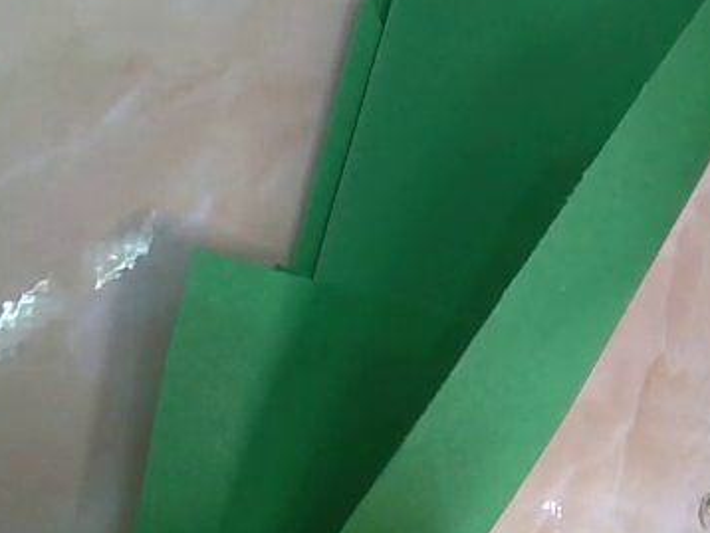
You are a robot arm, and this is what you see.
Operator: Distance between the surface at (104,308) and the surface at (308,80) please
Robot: 35 mm
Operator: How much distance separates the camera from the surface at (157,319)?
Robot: 80 mm
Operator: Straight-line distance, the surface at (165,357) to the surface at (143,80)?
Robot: 28 mm
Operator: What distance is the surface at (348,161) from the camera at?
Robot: 92 mm
